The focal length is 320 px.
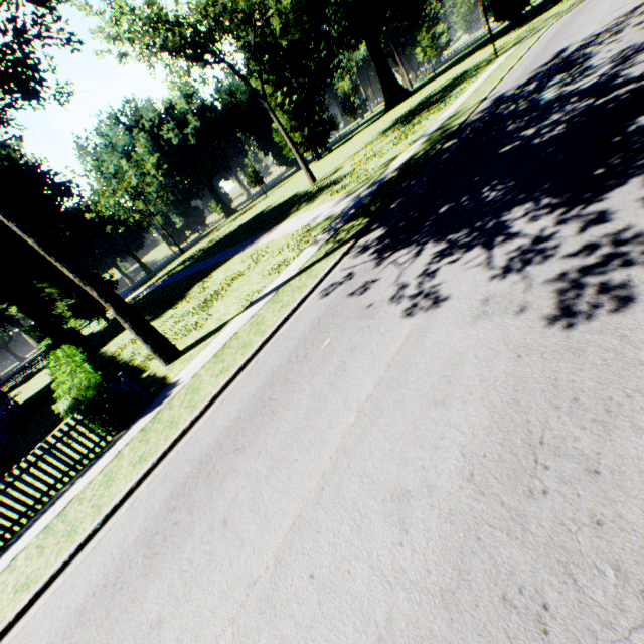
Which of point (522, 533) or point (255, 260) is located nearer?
point (522, 533)

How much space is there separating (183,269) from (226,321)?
31.9m

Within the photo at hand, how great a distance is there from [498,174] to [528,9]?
8538 centimetres

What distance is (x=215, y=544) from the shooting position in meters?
4.48

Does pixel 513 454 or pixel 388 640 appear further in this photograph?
pixel 513 454

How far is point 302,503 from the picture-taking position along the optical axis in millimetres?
4215

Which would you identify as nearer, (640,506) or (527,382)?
(640,506)

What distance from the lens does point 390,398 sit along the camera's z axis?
4758 mm

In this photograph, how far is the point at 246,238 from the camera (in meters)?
29.3

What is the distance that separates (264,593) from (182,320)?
15.2m

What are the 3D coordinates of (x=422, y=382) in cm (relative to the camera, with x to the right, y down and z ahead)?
(145, 88, 467)

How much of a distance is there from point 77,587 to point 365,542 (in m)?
5.41

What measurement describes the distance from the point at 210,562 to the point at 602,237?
24.2 feet

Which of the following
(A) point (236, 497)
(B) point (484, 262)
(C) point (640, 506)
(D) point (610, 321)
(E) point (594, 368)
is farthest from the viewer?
(B) point (484, 262)

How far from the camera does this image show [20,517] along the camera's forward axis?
27.1ft

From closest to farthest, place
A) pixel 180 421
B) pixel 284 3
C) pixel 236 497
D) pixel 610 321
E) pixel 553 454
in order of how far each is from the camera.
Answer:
1. pixel 553 454
2. pixel 610 321
3. pixel 236 497
4. pixel 180 421
5. pixel 284 3

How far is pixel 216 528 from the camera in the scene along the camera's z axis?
4.70 meters

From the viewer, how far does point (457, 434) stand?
148 inches

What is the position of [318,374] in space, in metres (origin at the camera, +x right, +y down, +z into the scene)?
(-0.07, 1.03, 6.30)

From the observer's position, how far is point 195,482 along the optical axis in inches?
229

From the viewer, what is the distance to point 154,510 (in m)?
5.86

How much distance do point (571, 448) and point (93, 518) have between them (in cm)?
837

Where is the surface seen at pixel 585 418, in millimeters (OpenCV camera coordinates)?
(2589, 945, 3168)
